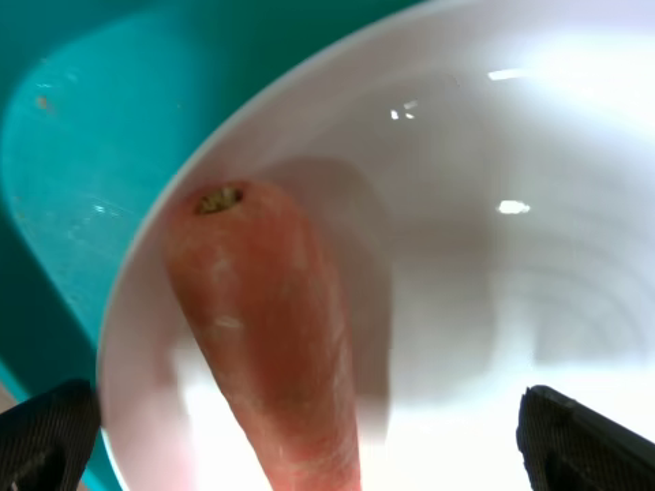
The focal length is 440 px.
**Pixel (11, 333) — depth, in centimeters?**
approx. 9.7 cm

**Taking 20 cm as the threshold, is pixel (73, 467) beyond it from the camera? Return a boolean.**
false

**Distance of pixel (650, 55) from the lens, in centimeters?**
approx. 8.6 cm

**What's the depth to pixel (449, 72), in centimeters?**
approx. 8.7 cm

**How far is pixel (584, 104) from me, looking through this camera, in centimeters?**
approx. 9.0 cm

